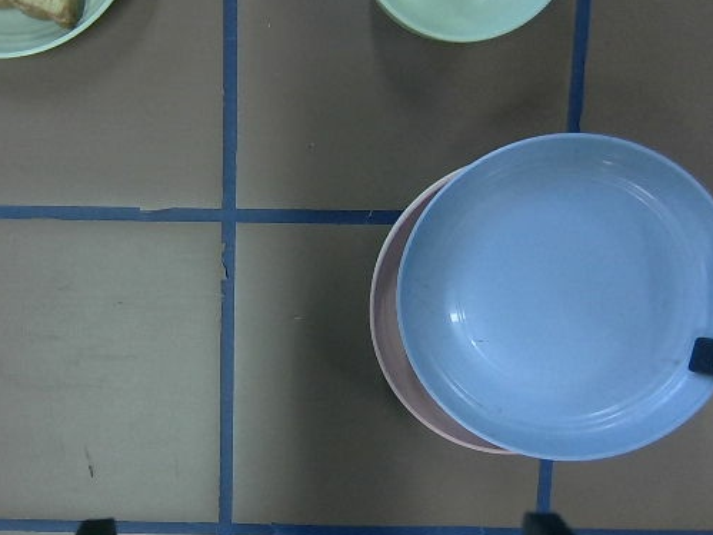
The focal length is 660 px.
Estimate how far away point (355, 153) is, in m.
0.472
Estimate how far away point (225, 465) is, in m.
0.503
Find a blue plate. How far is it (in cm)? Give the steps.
Pixel: (556, 283)
Opposite edges: (557, 135), (557, 458)
Apparent size = 458 - 135 = 323 px
Real size ~ 19.2 cm
Depth = focal length * real size / apparent size = 660 * 19.2 / 323 = 39.2 cm
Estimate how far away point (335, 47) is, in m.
0.462
